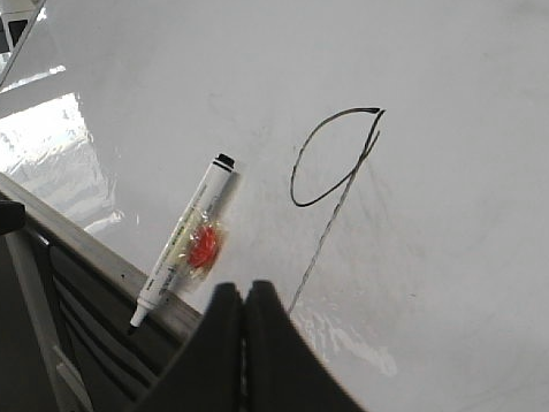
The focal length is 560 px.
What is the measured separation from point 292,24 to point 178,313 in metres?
0.23

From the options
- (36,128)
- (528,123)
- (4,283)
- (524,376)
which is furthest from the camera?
(4,283)

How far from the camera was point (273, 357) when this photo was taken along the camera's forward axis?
0.277 feet

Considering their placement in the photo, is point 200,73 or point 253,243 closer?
point 253,243

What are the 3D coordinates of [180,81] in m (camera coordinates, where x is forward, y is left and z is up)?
(0.498, 0.085, 0.112)

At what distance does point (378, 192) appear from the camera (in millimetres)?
322

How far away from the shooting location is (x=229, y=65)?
0.46 meters

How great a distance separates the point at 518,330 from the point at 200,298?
20.1 cm

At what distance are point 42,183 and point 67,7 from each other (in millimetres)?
284

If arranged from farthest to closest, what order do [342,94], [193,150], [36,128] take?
[36,128], [193,150], [342,94]

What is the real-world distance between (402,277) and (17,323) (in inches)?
39.91

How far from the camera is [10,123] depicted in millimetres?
731

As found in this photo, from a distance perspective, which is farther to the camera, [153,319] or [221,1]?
[221,1]

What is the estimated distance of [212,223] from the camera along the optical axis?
398mm

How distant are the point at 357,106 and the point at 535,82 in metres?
0.10

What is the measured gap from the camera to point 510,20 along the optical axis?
0.31 metres

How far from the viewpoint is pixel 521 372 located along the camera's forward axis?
0.25 m

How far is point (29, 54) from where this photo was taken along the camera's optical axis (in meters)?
0.78

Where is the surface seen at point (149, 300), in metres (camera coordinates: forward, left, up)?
(0.378, 0.084, -0.063)

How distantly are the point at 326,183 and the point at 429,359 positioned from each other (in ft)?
0.39

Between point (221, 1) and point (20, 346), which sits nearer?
point (221, 1)

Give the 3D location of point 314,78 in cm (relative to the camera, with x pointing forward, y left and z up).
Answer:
(38.7, -2.8, 8.8)

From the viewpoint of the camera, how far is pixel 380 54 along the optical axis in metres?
0.35
